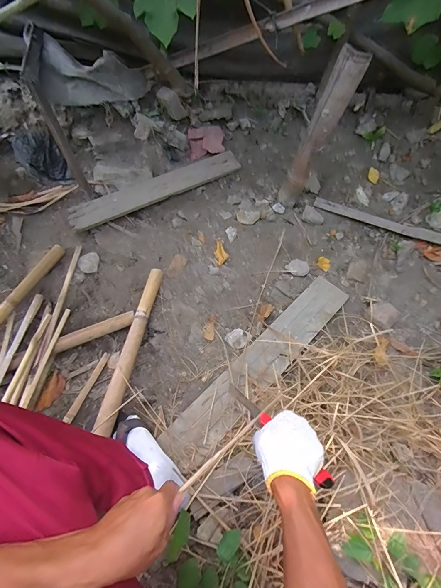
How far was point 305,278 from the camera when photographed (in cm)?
91.8

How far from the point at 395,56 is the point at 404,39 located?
0.05m

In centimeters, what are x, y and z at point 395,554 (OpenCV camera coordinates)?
(32.0, 47.7, 55.0)

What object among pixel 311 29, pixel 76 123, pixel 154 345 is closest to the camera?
pixel 154 345

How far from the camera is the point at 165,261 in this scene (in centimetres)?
92.6

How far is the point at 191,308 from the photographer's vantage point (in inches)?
34.06

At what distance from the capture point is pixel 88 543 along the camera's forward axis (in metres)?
0.33

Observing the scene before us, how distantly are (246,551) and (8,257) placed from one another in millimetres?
970

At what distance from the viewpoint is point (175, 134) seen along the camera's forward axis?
42.96 inches

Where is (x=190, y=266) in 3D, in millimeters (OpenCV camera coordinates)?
(-92, -83, 918)

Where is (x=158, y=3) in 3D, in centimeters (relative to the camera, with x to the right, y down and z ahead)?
(-13.6, -64.0, 66.1)

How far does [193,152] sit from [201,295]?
21.94 inches

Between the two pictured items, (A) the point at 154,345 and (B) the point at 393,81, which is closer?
(A) the point at 154,345

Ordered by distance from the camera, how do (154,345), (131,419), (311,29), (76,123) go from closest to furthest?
(131,419) < (154,345) < (311,29) < (76,123)

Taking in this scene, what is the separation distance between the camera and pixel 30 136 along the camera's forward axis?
1.07 meters

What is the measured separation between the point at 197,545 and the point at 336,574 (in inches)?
15.32

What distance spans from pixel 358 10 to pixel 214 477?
1276 mm

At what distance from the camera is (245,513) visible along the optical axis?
63.9 cm

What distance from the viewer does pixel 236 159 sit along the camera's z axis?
1.07m

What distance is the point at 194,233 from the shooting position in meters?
0.96

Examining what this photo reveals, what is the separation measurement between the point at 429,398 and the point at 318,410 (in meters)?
0.29

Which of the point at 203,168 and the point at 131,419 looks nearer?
the point at 131,419

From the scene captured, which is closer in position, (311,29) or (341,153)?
(311,29)
